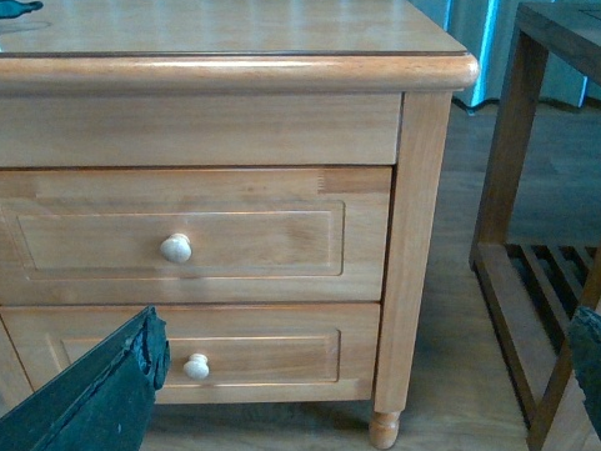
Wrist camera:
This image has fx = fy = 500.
(1) What's the horizontal offset of the pale knob at pixel (176, 250) from the tool tip in this view? Report lengths in cm.
Solution: Left 12.6 cm.
(2) Need to know: does aligning with the drawer at pixel (61, 237) require a leftward move of the jaws? (yes/no)
Solution: Yes.
(3) how far in front of the tool tip is the drawer at pixel (61, 237), along the approach
Report lengths in cm.
Solution: 28.8 cm.
(4) how much further does the gripper need to advance to be level with the pale knob at pixel (176, 250)
Report lengths in cm.
Solution: 27.2 cm.
